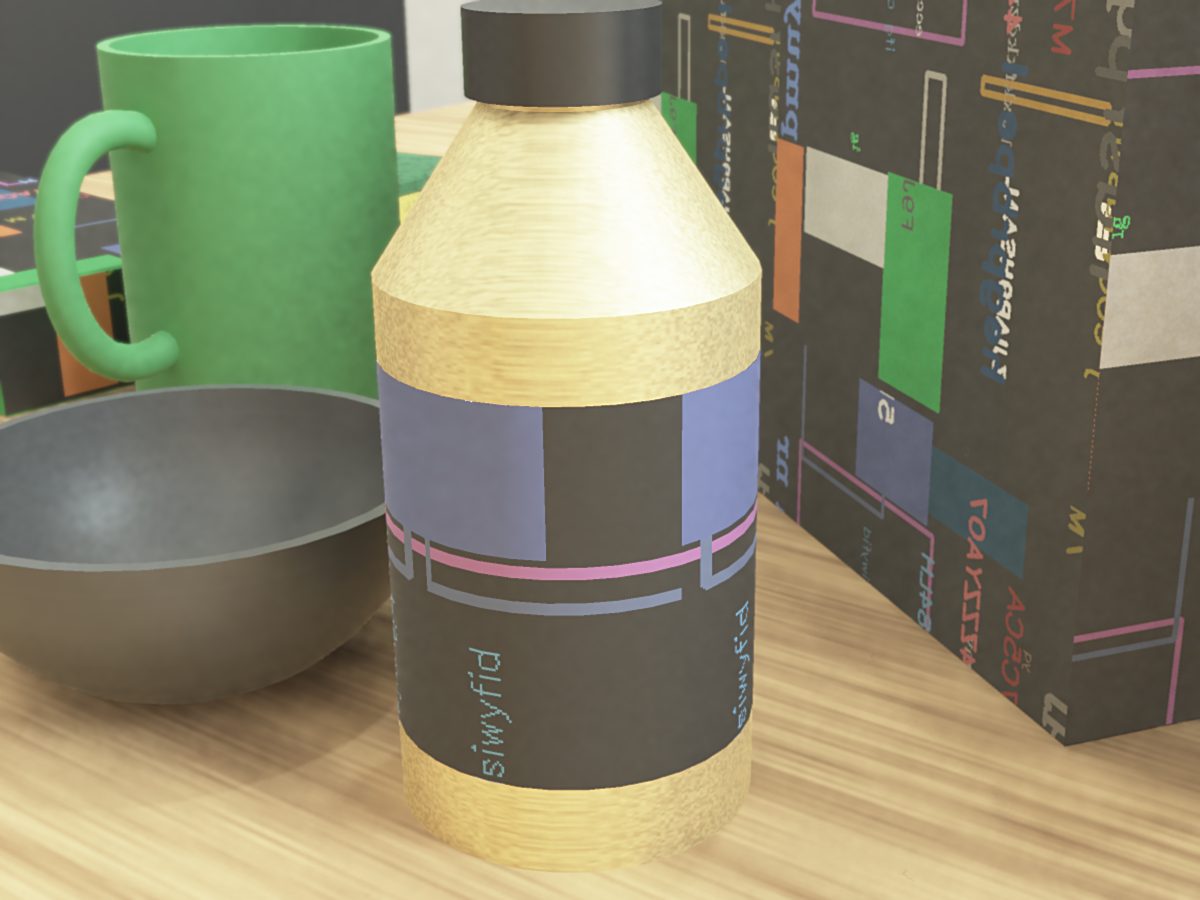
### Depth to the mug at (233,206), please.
42.9 centimeters from the camera.

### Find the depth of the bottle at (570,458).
It's about 23.7 centimeters away.

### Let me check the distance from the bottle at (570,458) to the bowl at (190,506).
Approximately 15.5 centimeters.

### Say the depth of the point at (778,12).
Its depth is about 36.7 centimeters.

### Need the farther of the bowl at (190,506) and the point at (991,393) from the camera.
The bowl at (190,506) is the more distant one.

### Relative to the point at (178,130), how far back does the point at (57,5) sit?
Just about 57.3 centimeters.

